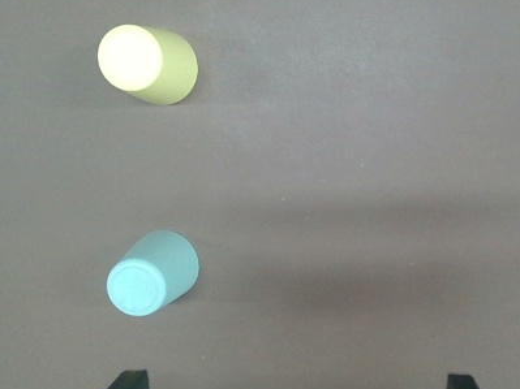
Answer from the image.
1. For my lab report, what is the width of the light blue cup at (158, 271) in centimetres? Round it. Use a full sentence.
From the image, the width of the light blue cup at (158, 271) is estimated at 6 centimeters.
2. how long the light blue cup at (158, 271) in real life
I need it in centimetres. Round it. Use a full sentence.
The longest measurement of the light blue cup at (158, 271) is around 10 centimeters.
